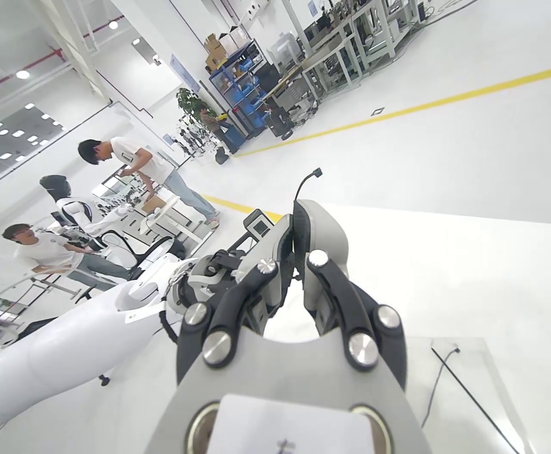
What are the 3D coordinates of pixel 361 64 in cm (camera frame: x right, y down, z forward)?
(119.5, -253.9, 328.6)

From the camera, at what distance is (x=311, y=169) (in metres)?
2.32

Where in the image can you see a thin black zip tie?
[318,172]

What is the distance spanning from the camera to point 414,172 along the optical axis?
54.79 inches

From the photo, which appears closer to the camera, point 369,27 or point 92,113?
point 369,27

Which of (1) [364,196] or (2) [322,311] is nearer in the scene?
(2) [322,311]

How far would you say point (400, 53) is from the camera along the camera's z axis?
297.9 cm

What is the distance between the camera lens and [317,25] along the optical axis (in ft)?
11.66

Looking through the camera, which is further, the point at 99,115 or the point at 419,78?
the point at 99,115

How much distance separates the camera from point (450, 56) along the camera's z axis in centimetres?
208.5

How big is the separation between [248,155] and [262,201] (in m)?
2.25

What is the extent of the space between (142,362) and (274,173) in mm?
2508

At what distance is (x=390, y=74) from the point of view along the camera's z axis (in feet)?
8.91

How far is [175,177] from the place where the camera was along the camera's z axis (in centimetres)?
239.7

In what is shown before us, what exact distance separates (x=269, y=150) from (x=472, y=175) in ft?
10.51

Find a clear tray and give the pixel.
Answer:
(473, 365)

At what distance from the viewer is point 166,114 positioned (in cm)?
539.8

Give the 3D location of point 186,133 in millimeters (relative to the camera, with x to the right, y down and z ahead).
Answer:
(-3069, -2288, 5528)

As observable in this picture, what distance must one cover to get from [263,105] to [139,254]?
3.93m
